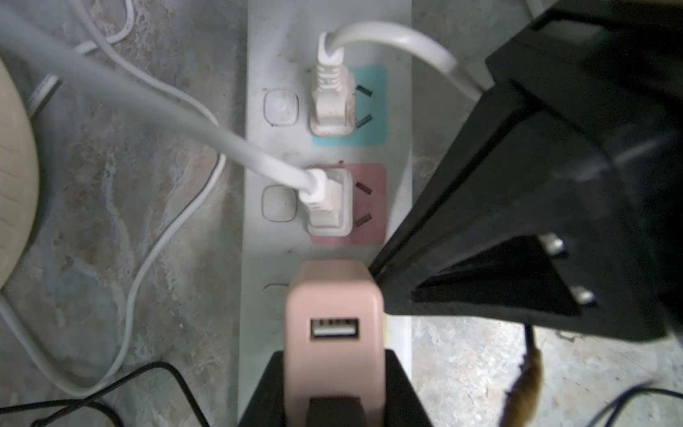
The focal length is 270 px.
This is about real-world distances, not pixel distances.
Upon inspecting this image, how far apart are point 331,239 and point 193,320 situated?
9.6cm

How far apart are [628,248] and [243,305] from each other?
12.7 centimetres

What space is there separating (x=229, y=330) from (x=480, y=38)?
20.5cm

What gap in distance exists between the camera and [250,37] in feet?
0.411

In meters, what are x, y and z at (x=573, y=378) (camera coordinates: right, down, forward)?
(0.119, 0.079, 0.146)

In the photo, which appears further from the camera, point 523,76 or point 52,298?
point 52,298

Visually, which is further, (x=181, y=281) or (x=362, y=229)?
(x=181, y=281)

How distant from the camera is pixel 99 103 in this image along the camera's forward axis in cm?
15.8

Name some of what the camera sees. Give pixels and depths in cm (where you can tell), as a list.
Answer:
- pink USB adapter [334, 311]: 6.9 cm
- white plug [328, 205]: 10.0 cm
- black USB cable [181, 380]

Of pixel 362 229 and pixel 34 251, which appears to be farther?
pixel 34 251

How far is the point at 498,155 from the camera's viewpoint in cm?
6.7

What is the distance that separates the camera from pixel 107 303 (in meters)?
0.155

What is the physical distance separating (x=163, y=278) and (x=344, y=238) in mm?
111

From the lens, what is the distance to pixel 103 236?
0.156 metres

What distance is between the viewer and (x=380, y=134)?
119 millimetres

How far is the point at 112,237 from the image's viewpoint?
156 mm

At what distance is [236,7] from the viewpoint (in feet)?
0.512

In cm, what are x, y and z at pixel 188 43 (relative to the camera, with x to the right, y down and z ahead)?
(-9.0, -9.3, 15.6)
